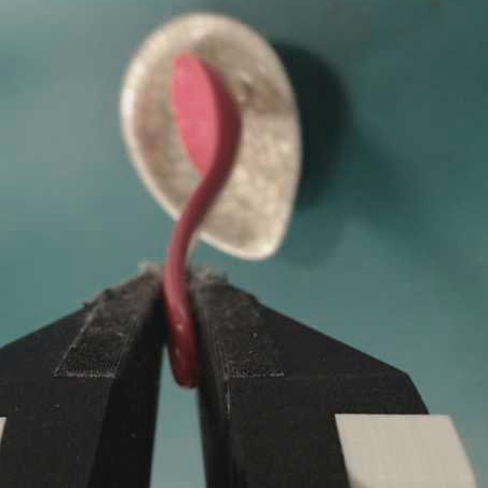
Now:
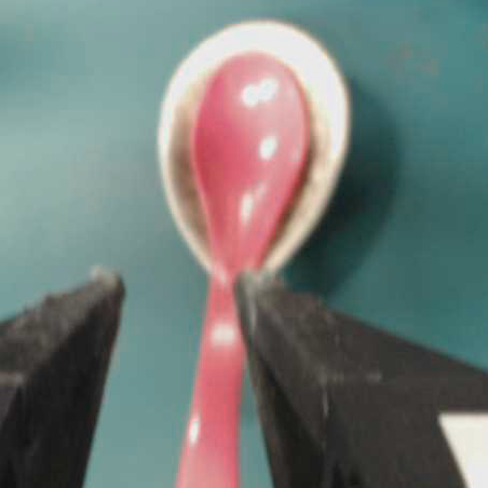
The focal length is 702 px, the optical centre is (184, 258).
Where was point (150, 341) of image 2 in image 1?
hidden
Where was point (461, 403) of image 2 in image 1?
on the gripper
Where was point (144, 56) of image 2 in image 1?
[91, 55]
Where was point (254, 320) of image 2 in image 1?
on the gripper
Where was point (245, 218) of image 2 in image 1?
moved
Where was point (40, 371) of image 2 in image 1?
on the gripper
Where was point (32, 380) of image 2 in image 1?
on the gripper
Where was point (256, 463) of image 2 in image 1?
hidden
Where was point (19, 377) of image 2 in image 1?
on the gripper
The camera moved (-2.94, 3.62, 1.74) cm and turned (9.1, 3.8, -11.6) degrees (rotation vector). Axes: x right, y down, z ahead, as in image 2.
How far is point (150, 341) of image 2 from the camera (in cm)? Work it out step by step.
In image 1: hidden, so can't triangulate
Estimated depth ≈ 26.6 cm
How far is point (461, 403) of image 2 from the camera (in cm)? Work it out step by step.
In image 1: it moves with the camera, so can't triangulate
Estimated depth ≈ 7.9 cm
